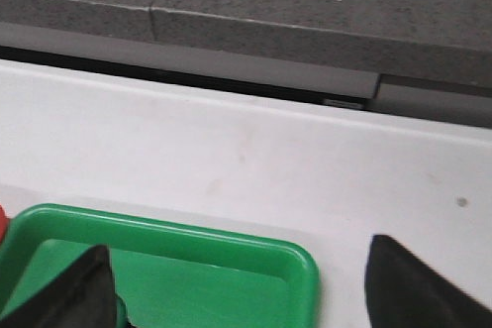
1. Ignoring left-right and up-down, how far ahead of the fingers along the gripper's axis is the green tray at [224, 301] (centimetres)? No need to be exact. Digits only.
21
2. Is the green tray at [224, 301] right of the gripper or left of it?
left
